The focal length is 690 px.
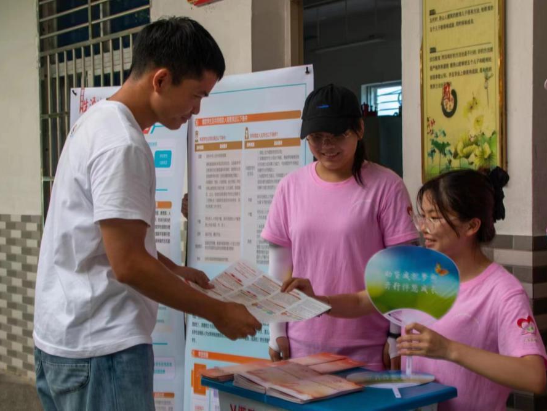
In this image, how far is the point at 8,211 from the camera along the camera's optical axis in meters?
4.90

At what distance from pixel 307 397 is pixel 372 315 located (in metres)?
0.68

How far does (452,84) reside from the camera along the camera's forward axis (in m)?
2.49

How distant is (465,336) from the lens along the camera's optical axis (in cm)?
161

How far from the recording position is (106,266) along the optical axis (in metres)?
1.51

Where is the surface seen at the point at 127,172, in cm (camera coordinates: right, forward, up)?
(-30, 144, 7)

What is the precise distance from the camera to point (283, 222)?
2209 millimetres

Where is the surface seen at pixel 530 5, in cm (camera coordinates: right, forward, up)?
(84, 228, 66)

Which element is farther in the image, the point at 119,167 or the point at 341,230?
the point at 341,230

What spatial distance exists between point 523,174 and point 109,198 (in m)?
1.49

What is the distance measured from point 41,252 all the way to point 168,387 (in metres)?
1.51

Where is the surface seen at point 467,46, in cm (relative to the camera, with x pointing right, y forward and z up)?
(68, 244, 56)

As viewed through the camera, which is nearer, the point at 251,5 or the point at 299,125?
the point at 299,125

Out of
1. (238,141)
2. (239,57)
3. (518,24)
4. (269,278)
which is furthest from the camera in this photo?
(239,57)

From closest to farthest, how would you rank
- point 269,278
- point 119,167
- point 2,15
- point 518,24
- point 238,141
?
point 119,167
point 269,278
point 518,24
point 238,141
point 2,15

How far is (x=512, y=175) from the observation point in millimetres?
2363

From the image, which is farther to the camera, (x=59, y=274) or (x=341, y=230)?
(x=341, y=230)

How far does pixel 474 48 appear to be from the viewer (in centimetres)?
242

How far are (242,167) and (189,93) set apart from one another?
115 centimetres

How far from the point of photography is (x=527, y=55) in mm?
2296

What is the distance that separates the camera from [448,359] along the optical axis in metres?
1.49

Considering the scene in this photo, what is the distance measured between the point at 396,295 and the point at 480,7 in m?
1.29

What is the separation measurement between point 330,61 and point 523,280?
21.0ft
